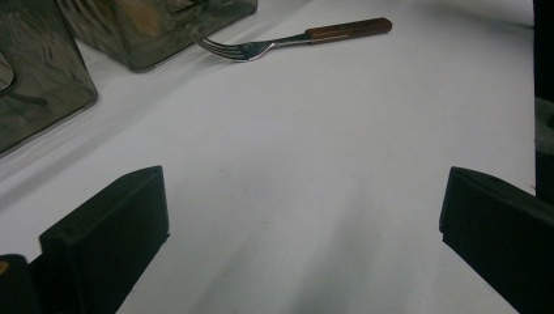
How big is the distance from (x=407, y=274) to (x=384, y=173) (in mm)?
59

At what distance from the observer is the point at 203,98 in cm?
19.5

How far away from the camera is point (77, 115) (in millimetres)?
172

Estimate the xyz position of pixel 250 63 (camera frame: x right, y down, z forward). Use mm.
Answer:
(-20, -74, 227)

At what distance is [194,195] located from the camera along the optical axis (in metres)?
0.147

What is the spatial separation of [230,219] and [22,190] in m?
0.103

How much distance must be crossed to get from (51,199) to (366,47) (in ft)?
0.867

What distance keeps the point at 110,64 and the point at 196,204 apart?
0.454ft

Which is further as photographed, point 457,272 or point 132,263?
point 457,272

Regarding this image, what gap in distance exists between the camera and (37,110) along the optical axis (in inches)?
5.98

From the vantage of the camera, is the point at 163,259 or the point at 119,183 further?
the point at 163,259

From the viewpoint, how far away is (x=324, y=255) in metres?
0.135

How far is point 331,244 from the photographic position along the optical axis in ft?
0.455

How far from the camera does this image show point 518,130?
0.214 m

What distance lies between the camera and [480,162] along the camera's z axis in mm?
187

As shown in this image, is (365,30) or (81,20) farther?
(365,30)

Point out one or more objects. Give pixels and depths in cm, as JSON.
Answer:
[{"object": "fork", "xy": [294, 41], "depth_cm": 24.7}]

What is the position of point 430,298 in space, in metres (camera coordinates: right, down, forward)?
(0.071, 0.065, 0.128)
